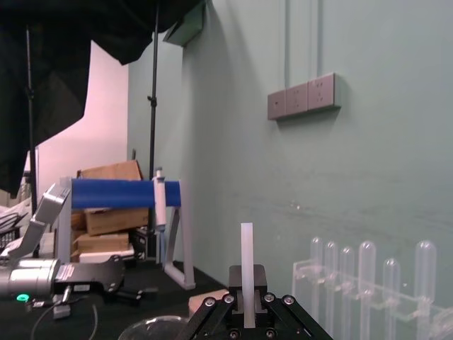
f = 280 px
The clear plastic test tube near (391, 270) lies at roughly 25 centimetres from the camera.
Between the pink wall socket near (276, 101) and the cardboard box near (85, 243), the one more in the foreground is the pink wall socket.
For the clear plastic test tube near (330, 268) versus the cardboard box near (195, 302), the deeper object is the cardboard box.
